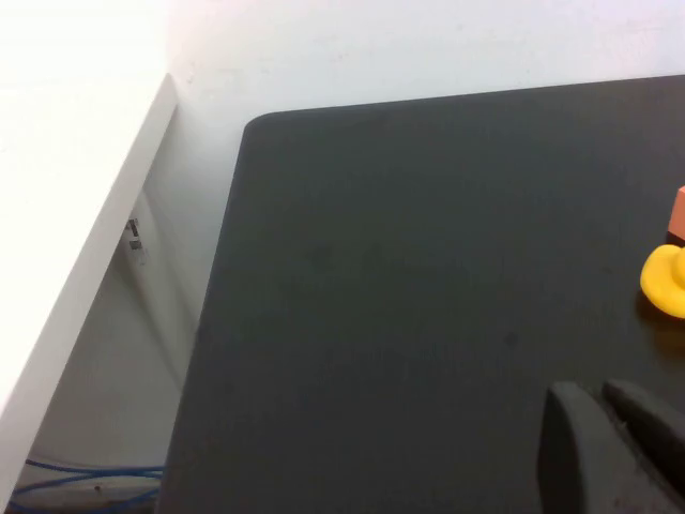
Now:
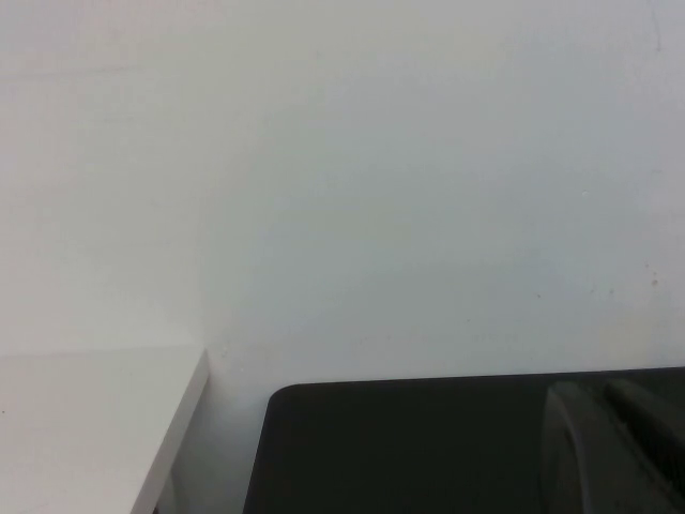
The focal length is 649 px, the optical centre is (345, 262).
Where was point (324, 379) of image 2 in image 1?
[302, 105]
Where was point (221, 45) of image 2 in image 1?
out of view
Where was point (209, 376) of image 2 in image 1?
[177, 103]
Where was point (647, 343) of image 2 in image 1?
[651, 47]
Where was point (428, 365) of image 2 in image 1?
[414, 84]
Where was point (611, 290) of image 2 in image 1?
out of view
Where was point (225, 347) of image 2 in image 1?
[190, 70]
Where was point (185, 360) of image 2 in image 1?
[148, 84]
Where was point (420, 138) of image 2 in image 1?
out of view
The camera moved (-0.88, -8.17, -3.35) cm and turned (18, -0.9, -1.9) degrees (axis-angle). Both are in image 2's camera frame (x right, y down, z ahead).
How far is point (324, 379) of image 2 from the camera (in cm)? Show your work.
Same point in image 1: (302, 105)
Lens distortion: small
With the camera's turn undone = (302, 105) rotated by (-18, 0.9, 1.9) degrees = (315, 311)
Shift in y = 311 - 379 = -68 px
Pixels from centre = 311 - 262 = 49 px
Depth = (focal length × move down - pixels from centre × move ahead) / shift = (649 × (-8.17) - 49 × (-3.35)) / (-68) = (-5302.33 - (-164.15)) / (-68) = -5138.18 / (-68) = 75.6 cm
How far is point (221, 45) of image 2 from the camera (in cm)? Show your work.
Same point in image 1: out of view, so can't triangulate
Depth by eye ≈ 60.2 cm
